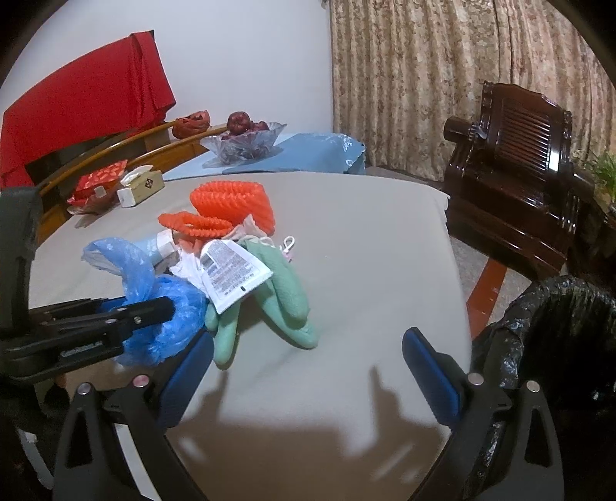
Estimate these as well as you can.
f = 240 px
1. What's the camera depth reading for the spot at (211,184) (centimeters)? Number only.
26.5
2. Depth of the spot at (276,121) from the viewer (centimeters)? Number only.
183.4
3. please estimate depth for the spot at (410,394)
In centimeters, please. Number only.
12.8
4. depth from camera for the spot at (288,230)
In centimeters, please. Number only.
29.7
